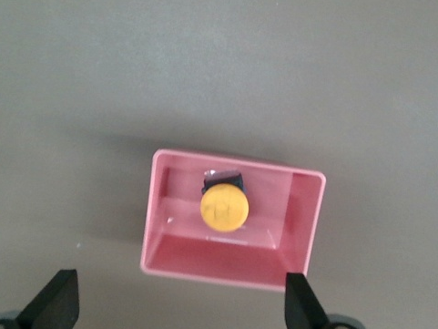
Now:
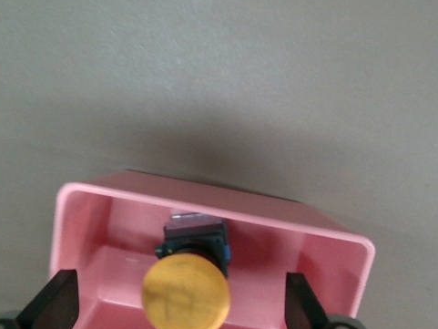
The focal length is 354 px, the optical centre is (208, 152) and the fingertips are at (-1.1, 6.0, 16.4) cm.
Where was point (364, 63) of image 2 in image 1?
[322, 74]
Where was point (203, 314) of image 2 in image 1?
[234, 215]
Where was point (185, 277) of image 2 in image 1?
[224, 195]
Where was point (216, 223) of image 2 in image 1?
[236, 175]
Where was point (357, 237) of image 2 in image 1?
[316, 172]
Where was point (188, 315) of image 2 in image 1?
[226, 216]
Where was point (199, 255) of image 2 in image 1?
[230, 185]
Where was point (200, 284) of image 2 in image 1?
[232, 198]
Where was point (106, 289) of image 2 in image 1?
[166, 223]
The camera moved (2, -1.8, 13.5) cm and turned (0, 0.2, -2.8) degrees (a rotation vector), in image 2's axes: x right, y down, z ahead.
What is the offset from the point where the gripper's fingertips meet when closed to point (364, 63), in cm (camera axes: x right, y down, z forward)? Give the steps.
In image 1: (322, 74)
Lens distortion: small
Without the rotation = (322, 74) rotated by (0, -0.2, 2.8) degrees = (324, 80)
Disparity in x = 324 − 364 = -40 px
Pixels from centre = 324 − 208 = 116 px
Depth = (focal length × move right − pixels from centre × move ahead) ÷ disparity = (354 × 2 − 116 × 13.5) ÷ (-40) = (708 − 1566) ÷ (-40) = -858 ÷ (-40) = 21.4 cm
Right of the camera = (x − centre x) × depth ÷ focal length = (364 − 208) × 21.4 ÷ 354 = 9.4 cm
Down from the camera = (y − centre y) × depth ÷ focal length = (63 − 152) × 21.4 ÷ 354 = -5.4 cm
Offset = (right, down, depth) − fingertips = (9.4, -5.4, 21.4) − (-1.1, 6.0, 16.4) = (10.5, -11.4, 5.0) cm
Between the fingers? no
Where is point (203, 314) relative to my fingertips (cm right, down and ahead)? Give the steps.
In image 1: (234, 215)
Lens distortion: small
Without the rotation = (234, 215) rotated by (0, -0.2, 2.8) degrees = (230, 216)
Disparity in y = 216 − 314 = -98 px
Pixels from centre = 216 − 152 = 64 px
Depth = (focal length × move down − pixels from centre × move ahead) ÷ disparity = (354 × (-1.8) − 64 × 13.5) ÷ (-98) = (-637.2 − 864) ÷ (-98) = -1501.2 ÷ (-98) = 15.3 cm
Right of the camera = (x − centre x) × depth ÷ focal length = (203 − 208) × 15.3 ÷ 354 = -0.2 cm
Down from the camera = (y − centre y) × depth ÷ focal length = (314 − 152) × 15.3 ÷ 354 = 7.0 cm
Offset = (right, down, depth) − fingertips = (-0.2, 7.0, 15.3) − (-1.1, 6.0, 16.4) = (0.9, 1.0, -1.1) cm
Between the fingers? yes
